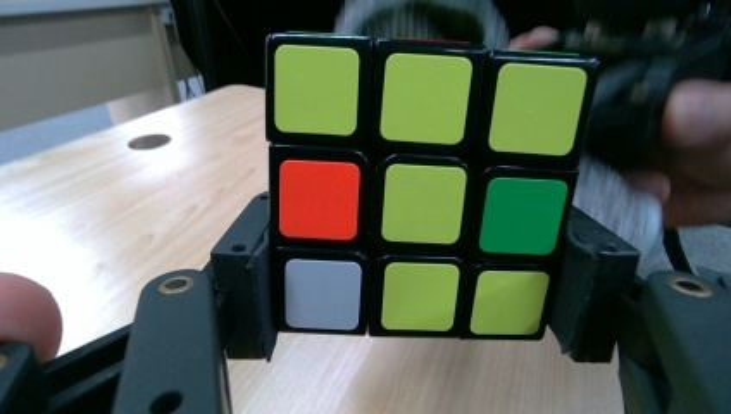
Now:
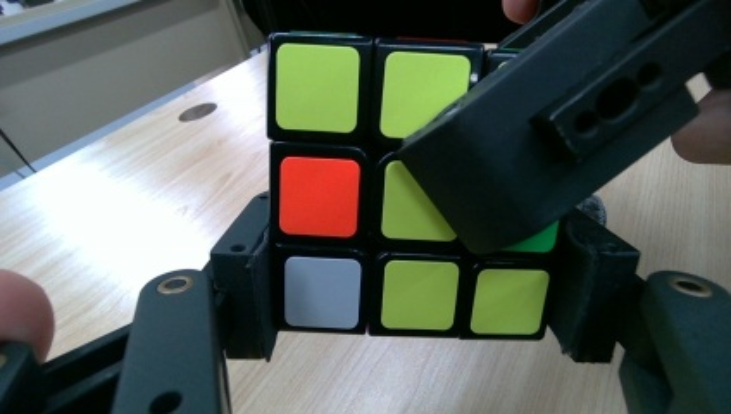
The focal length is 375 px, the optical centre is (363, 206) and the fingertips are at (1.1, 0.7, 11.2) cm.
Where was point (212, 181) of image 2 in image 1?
[177, 212]
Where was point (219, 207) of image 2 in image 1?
[187, 239]
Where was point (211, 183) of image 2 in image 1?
[175, 214]
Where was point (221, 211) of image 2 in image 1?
[188, 243]
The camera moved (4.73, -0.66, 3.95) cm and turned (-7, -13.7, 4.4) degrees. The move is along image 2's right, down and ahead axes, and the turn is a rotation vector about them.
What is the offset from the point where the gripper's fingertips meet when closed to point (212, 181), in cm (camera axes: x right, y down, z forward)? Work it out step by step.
In image 1: (177, 212)
Lens distortion: small
Corrected for the turn = (177, 212) rotated by (7, 13.7, -4.4) degrees = (277, 177)
Parallax in x = 277 − 212 = 65 px
Pixels from centre = 277 − 363 = -86 px
Depth = (focal length × move right − pixels from centre × move ahead) / parallax = (375 × 4.73 − (-86) × 3.95) / 65 = (1773.75 − (-339.7)) / 65 = 2113.45 / 65 = 32.5 cm
Right of the camera = (x − centre x) × depth / focal length = (212 − 363) × 32.5 / 375 = -13.1 cm
Down from the camera = (y − centre y) × depth / focal length = (181 − 206) × 32.5 / 375 = -2.2 cm
Offset = (right, down, depth) − fingertips = (-13.1, -2.2, 32.5) − (1.1, 0.7, 11.2) = (-14.2, -2.9, 21.3) cm
Between the fingers? no
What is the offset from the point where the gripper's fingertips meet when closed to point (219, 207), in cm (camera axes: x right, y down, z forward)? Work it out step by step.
In image 1: (187, 239)
Lens distortion: small
Corrected for the turn = (187, 239) rotated by (7, 13.7, -4.4) degrees = (289, 201)
Parallax in x = 289 − 219 = 70 px
Pixels from centre = 289 − 363 = -74 px
Depth = (focal length × move right − pixels from centre × move ahead) / parallax = (375 × 4.73 − (-74) × 3.95) / 70 = (1773.75 − (-292.3)) / 70 = 2066.05 / 70 = 29.5 cm
Right of the camera = (x − centre x) × depth / focal length = (219 − 363) × 29.5 / 375 = -11.3 cm
Down from the camera = (y − centre y) × depth / focal length = (207 − 206) × 29.5 / 375 = 0.1 cm
Offset = (right, down, depth) − fingertips = (-11.3, 0.1, 29.5) − (1.1, 0.7, 11.2) = (-12.4, -0.6, 18.3) cm
Between the fingers? no
